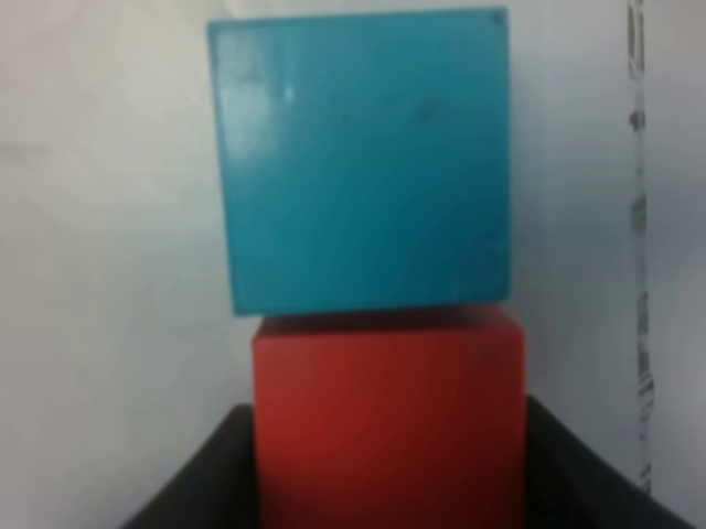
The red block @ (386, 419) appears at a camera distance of 10.0 cm.
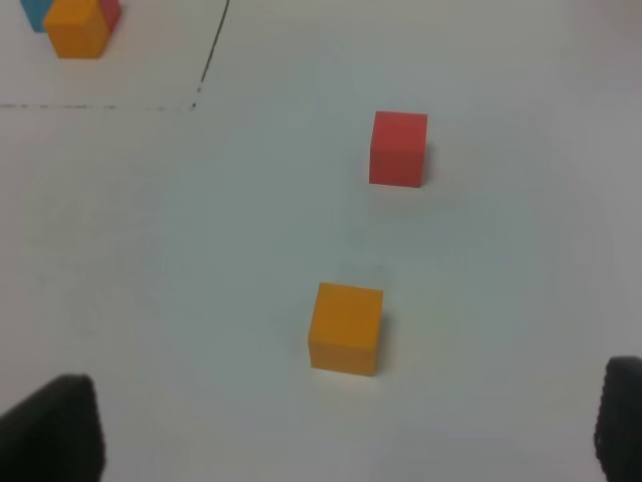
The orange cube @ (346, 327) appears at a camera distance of 35.6 cm.
